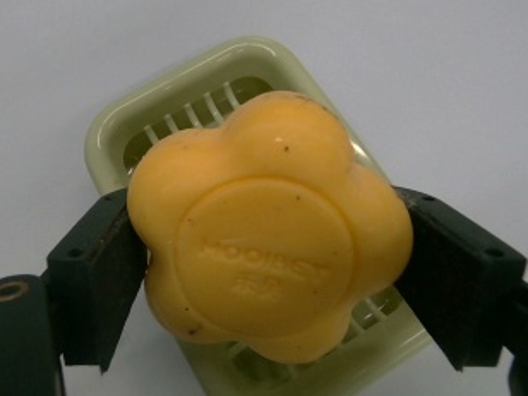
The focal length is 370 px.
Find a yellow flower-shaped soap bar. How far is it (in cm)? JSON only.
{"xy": [273, 225], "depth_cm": 6.9}
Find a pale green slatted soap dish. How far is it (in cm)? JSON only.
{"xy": [187, 100], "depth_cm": 14.0}
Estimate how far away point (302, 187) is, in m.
0.067
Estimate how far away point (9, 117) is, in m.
0.167
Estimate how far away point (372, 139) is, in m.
0.159
